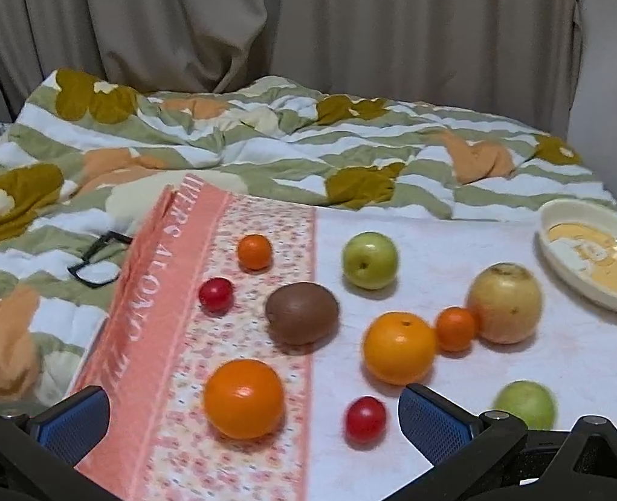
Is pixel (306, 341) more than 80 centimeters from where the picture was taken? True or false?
false
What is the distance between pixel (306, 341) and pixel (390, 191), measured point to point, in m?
0.581
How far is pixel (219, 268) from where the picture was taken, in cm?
44.7
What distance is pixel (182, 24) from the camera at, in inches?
52.0
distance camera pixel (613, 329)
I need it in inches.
15.4
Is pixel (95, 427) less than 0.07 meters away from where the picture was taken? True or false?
false
